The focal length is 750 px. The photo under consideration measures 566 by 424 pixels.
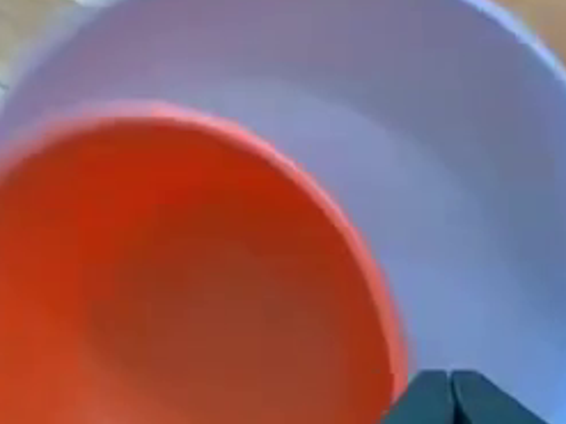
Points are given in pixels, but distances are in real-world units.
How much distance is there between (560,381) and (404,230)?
74mm

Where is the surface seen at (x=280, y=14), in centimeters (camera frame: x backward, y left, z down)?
(-27.1, 0.0, -6.9)

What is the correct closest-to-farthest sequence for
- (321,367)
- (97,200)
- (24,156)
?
1. (24,156)
2. (97,200)
3. (321,367)

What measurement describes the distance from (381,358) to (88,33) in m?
0.151

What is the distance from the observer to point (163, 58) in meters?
0.281

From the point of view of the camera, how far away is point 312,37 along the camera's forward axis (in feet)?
0.883

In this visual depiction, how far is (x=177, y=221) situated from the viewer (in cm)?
25.7

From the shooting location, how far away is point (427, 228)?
25.7 cm

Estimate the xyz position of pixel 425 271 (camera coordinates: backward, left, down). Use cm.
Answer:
(-25.6, -5.0, 2.1)

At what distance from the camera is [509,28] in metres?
0.230

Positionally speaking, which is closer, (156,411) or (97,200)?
(97,200)

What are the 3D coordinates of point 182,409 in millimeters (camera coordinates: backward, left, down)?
(-273, 36, 72)

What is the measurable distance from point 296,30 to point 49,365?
0.466 feet

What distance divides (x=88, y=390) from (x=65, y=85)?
4.24 inches

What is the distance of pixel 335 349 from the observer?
0.259 meters

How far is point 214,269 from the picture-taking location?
26.8cm

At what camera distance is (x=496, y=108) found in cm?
24.3

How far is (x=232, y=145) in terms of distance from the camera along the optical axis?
0.706ft

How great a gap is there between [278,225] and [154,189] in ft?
0.141

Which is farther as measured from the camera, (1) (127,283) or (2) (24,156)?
(1) (127,283)

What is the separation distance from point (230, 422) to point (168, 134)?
0.368ft

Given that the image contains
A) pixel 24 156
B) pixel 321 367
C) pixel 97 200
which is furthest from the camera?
pixel 321 367

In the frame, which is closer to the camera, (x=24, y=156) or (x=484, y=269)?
(x=24, y=156)
